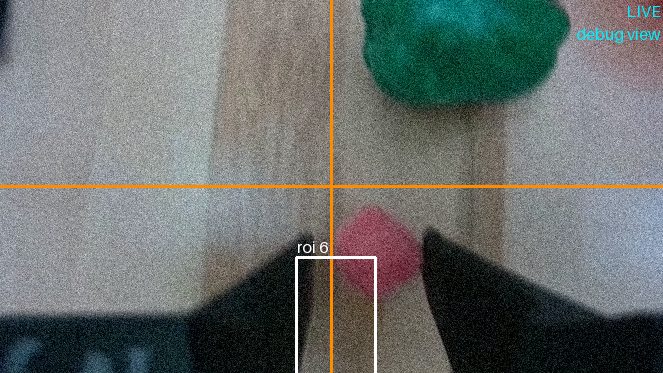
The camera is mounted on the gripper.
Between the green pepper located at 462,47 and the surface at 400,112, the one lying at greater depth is the surface at 400,112.
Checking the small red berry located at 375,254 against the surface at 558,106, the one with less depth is the small red berry located at 375,254.
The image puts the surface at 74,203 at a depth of 12.2 centimeters.
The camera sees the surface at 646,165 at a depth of 11.8 centimeters.
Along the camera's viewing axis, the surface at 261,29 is 12.6 centimeters out.
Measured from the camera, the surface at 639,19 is 12.3 centimeters away.
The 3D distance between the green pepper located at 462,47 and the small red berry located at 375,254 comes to 5.9 centimeters.
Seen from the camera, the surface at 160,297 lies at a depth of 11.8 centimeters.
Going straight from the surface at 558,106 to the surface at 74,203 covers 18.0 centimeters.
